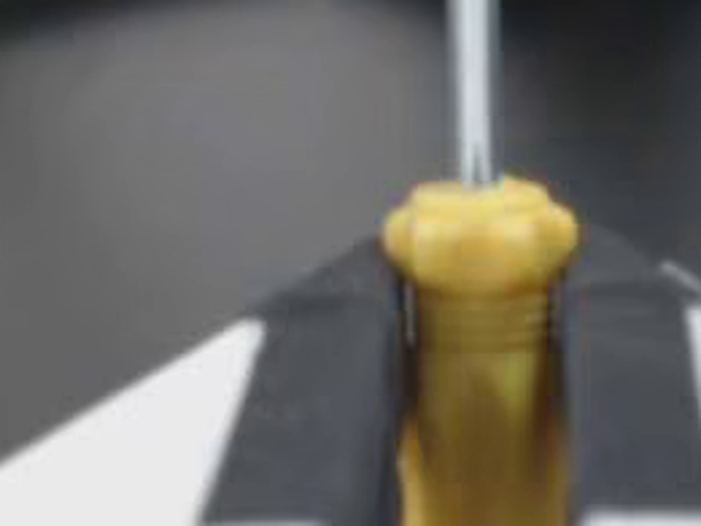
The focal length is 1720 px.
Is the spot at (106,106) less than 0.22 metres out from the lens? Yes or no?
Answer: No.
Report the depth value at the spot at (146,149). Measure in m.
Answer: About 0.521 metres.
Report the point-to-point distance between the spot at (306,171) and the spot at (179,155). Measure in m.
Answer: About 0.044 metres.
How far off is the spot at (179,155) from whoever took this picture (m)?
Answer: About 0.515 metres.
how far is the spot at (106,106) from the spot at (222,152) in real life
Measure in m.
Answer: About 0.056 metres.
